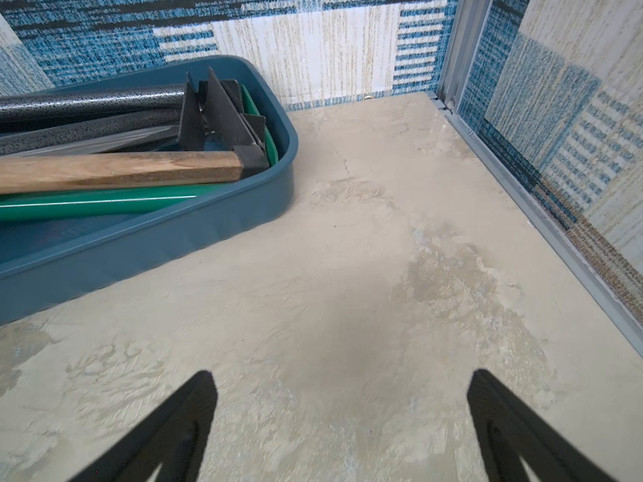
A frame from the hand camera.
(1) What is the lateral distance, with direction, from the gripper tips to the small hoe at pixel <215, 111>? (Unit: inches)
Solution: Left 6.0 inches
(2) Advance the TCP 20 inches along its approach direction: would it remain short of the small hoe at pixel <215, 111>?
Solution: No
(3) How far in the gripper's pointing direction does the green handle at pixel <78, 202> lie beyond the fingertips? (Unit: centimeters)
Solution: Approx. 15.3 centimeters
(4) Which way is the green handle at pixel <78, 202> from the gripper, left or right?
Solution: Left
